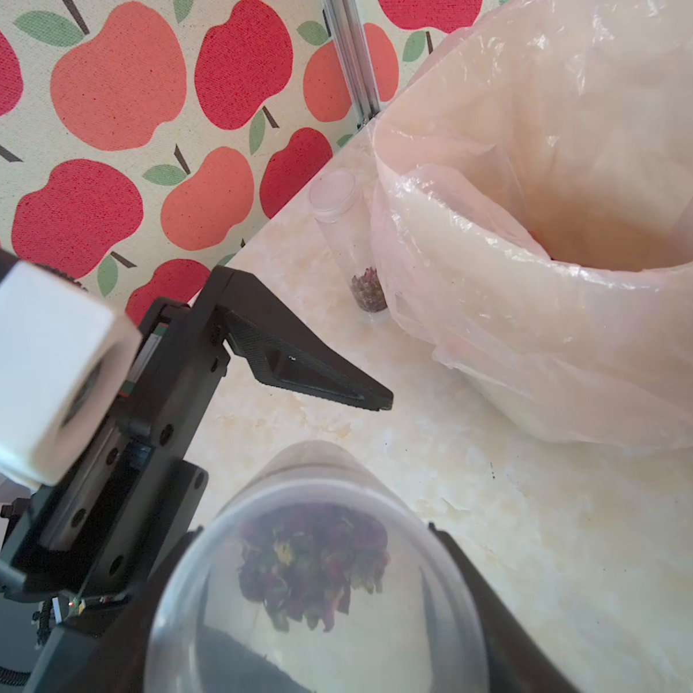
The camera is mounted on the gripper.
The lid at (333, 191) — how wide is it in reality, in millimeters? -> 52 mm
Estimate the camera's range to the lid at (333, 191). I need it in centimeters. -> 39.0 cm
